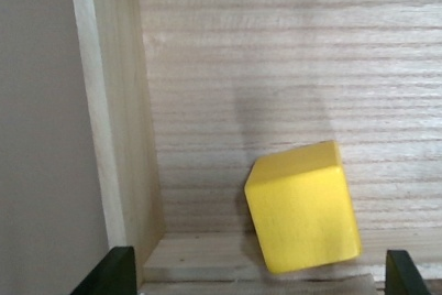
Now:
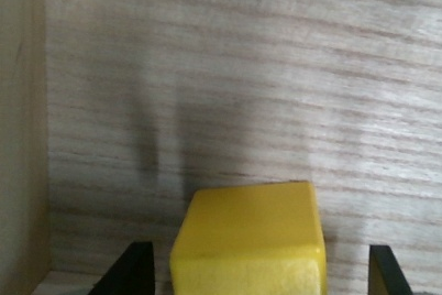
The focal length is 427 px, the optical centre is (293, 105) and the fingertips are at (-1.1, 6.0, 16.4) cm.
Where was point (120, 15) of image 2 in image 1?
[191, 47]
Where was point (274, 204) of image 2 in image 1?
[309, 153]
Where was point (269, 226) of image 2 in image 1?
[307, 162]
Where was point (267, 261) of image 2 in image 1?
[306, 179]
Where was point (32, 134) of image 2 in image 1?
[146, 134]
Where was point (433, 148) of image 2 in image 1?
[418, 102]
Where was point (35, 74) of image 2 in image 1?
[144, 94]
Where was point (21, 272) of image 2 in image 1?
[150, 228]
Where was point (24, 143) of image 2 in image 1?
[143, 139]
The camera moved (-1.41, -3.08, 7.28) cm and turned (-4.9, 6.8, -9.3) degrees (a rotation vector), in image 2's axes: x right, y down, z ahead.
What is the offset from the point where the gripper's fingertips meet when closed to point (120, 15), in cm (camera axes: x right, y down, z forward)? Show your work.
Match in image 1: (191, 47)
Lens distortion: small
Corrected for the turn = (191, 47) rotated by (4.9, -6.8, 9.3) degrees = (148, -14)
Shift in y = -14 - 15 = -29 px
Pixels from centre = -14 - 105 = -119 px
Depth = (focal length * move down - pixels from centre * move ahead) / shift = (427 * (-3.08) - (-119) * 7.28) / (-29) = (-1315.16 - (-866.32)) / (-29) = -448.84 / (-29) = 15.5 cm
Right of the camera = (x - centre x) * depth / focal length = (120 - 293) * 15.5 / 427 = -6.3 cm
Down from the camera = (y - centre y) * depth / focal length = (15 - 105) * 15.5 / 427 = -3.3 cm
Offset = (right, down, depth) - fingertips = (-6.3, -3.3, 15.5) - (-1.1, 6.0, 16.4) = (-5.2, -9.3, -0.9) cm
Between the fingers? no
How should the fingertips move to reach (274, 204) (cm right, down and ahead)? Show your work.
Match in image 1: (309, 153)
Lens distortion: small
Corrected for the turn = (309, 153) rotated by (4.9, -6.8, 9.3) degrees = (253, 114)
Shift in y = 114 - 204 = -90 px
Pixels from centre = 114 - 105 = 9 px
Depth = (focal length * move down - pixels from centre * move ahead) / shift = (427 * (-3.08) - 9 * 7.28) / (-90) = (-1315.16 - 65.52) / (-90) = -1380.68 / (-90) = 15.3 cm
Right of the camera = (x - centre x) * depth / focal length = (274 - 293) * 15.3 / 427 = -0.7 cm
Down from the camera = (y - centre y) * depth / focal length = (204 - 105) * 15.3 / 427 = 3.5 cm
Offset = (right, down, depth) - fingertips = (-0.7, 3.5, 15.3) - (-1.1, 6.0, 16.4) = (0.4, -2.5, -1.1) cm
Between the fingers? no
